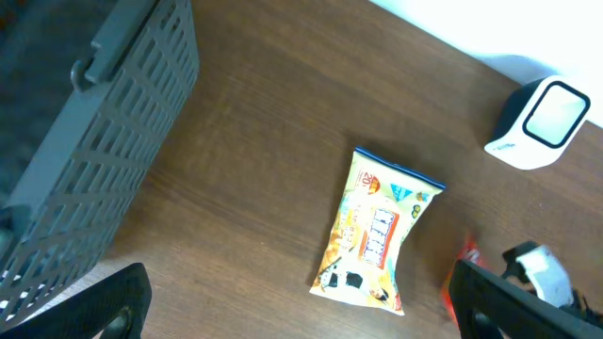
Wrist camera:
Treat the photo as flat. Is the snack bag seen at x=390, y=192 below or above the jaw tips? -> The snack bag seen at x=390, y=192 appears above the jaw tips in the photo.
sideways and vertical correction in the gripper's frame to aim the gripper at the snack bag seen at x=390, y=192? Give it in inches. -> The sideways and vertical offset from the gripper's axis to the snack bag seen at x=390, y=192 is 5 inches to the right and 6 inches down.
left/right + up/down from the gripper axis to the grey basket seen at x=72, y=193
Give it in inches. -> You'd move 7 inches to the left and 2 inches down.
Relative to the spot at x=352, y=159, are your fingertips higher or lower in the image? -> In the image, the fingertips appear lower than the spot at x=352, y=159.
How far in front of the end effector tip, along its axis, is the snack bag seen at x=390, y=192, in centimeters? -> The snack bag seen at x=390, y=192 is 31 centimeters ahead.
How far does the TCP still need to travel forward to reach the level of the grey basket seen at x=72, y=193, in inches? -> Looks like 5 inches.
